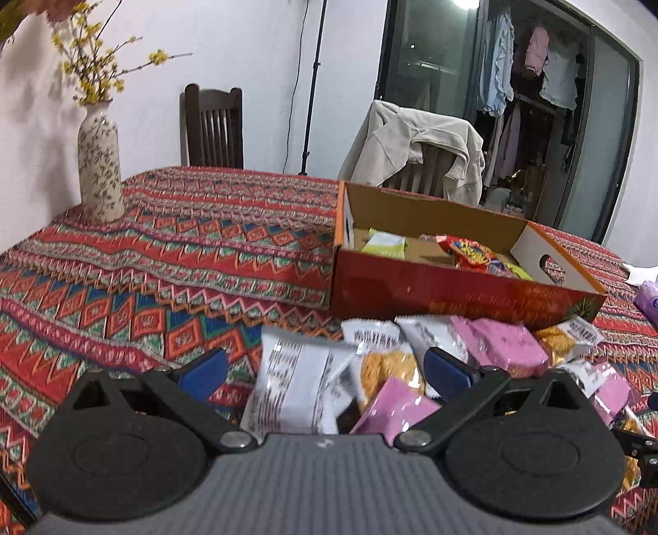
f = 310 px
- Measure the flowered vase near (98, 164) to the yellow-green pack near (384, 243), straight line.
A. 21.0 cm
B. 5.1 cm
C. 10.4 cm
D. 42.4 cm
- D
- In terms of distance to the camera, which is greater: the white pack near (300, 383) or the red cardboard box near (452, 292)?
A. the white pack
B. the red cardboard box
- B
- Compared to the yellow-green pack near (384, 243), how much farther from the lens is the spot at (262, 184)?
A. 24.3 cm
B. 13.4 cm
C. 7.4 cm
- A
- What depth does the camera see the red snack pack near (469, 250) at?
A. 37.1 cm
B. 17.0 cm
C. 81.0 cm
- A
- Can you see whether the beige jacket near (394, 140) or the flowered vase near (98, 164) is farther from the camera?
A. the flowered vase
B. the beige jacket
- B
- Given the spot at (409, 386) and the spot at (272, 24), return the one closer to the camera.
A. the spot at (409, 386)
B. the spot at (272, 24)
- A
- quick check: the spot at (181, 399) or the spot at (452, 55) closer to cam?
A. the spot at (181, 399)
B. the spot at (452, 55)
- A
